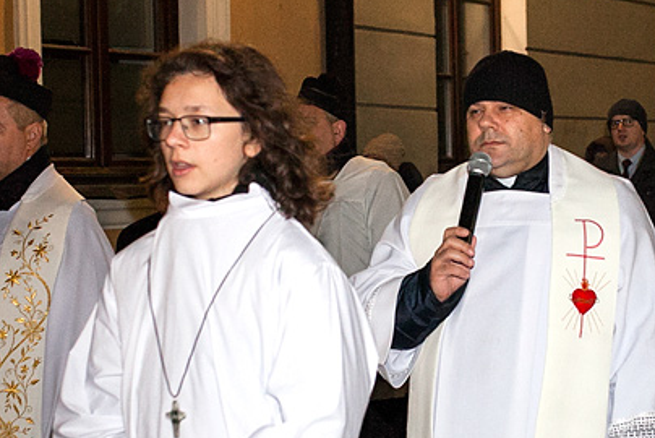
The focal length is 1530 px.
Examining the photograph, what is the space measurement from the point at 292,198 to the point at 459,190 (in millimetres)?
1000

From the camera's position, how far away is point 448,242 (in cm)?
363

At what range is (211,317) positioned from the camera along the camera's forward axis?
9.98 feet

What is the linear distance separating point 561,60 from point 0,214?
7144 mm

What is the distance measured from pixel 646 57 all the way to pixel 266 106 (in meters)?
10.1

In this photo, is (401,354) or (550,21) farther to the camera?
(550,21)

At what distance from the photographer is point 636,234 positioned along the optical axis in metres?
3.98

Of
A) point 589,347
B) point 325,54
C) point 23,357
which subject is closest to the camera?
point 589,347

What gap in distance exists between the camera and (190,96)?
3133 millimetres

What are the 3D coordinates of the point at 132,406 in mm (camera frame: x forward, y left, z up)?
(3167, 399, -385)

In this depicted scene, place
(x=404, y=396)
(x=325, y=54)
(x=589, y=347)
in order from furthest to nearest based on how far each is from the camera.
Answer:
(x=325, y=54) → (x=404, y=396) → (x=589, y=347)

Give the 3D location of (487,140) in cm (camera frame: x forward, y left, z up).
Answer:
(397, -42, 20)

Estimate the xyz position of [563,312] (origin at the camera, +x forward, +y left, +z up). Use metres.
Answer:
(3.91, -0.61, -0.24)

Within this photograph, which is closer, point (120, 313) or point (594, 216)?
point (120, 313)

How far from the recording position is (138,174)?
8.04 meters

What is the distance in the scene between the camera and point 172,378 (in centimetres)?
307

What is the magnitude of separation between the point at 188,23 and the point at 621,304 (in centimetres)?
494

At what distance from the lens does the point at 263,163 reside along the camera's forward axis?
319cm

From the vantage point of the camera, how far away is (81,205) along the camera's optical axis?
16.4ft

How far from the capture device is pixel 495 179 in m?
4.07

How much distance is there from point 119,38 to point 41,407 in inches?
144

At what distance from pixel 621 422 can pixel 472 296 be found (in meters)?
0.50

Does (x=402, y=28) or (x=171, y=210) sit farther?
(x=402, y=28)
